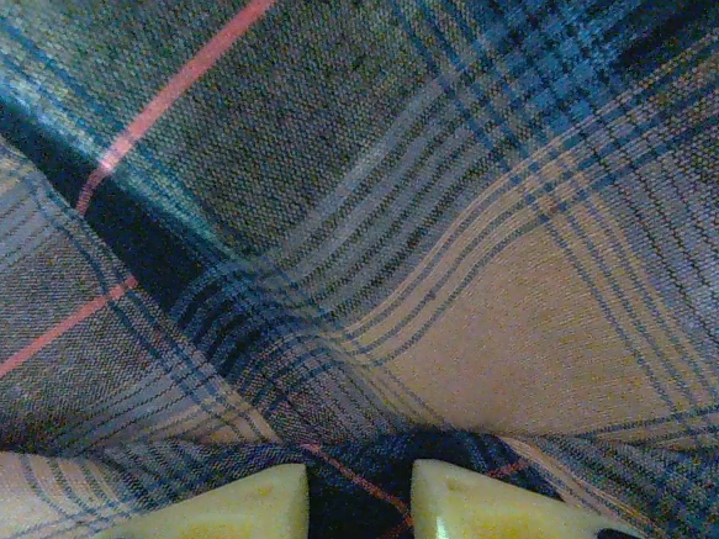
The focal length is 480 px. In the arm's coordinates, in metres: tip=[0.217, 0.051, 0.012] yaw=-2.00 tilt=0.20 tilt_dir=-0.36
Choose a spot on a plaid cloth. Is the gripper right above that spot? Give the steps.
Plaid cloth: at (267, 233)
Going straight down, the gripper lands at: (362, 484)
Offset right in the picture ≈ -0.016 m
Offset up in the picture ≈ 0.049 m
Picture right, in the arm's axes = (cos(yaw), sin(yaw)) = (cos(-2.00), sin(-2.00)) = (-0.416, -0.909)
Picture up, in the arm's axes = (-sin(yaw), cos(yaw)) = (0.909, -0.416)
Move = offset right * picture right + offset up * picture up = -0.016 * (-0.416, -0.909) + 0.049 * (0.909, -0.416) = (0.051, -0.006) m
Target = tip + move = (0.217, 0.051) + (0.051, -0.006) = (0.268, 0.045) m
Distance to move = sqrt(0.051^2 + (-0.006)^2) = 0.051 m
Lined up (within 0.02 m)? 0.051 >= 0.02, so no
